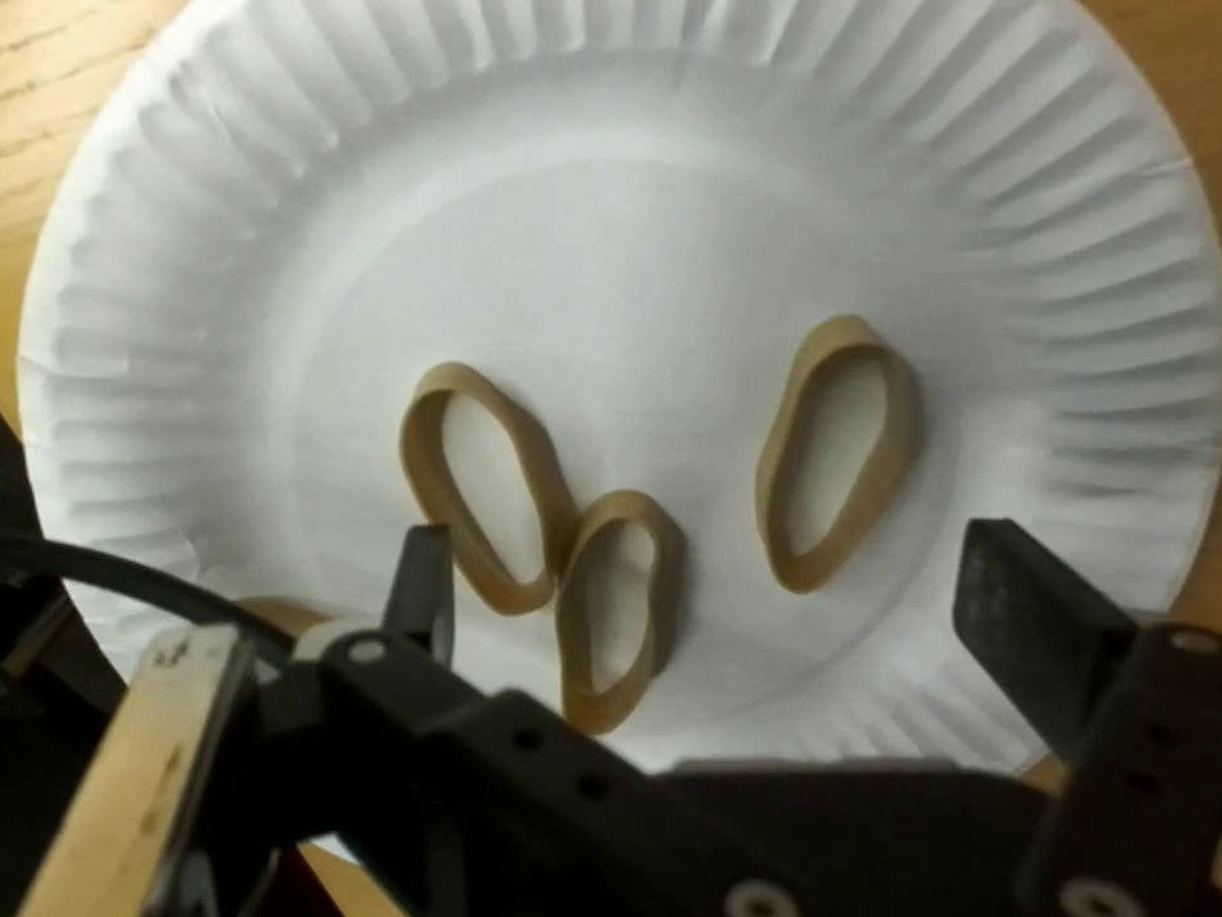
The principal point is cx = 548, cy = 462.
I need the 3D location of the tan curled strip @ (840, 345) in the camera's coordinate frame (x right, y down, z forward). What is it in m? (0.055, -0.021, 0.172)
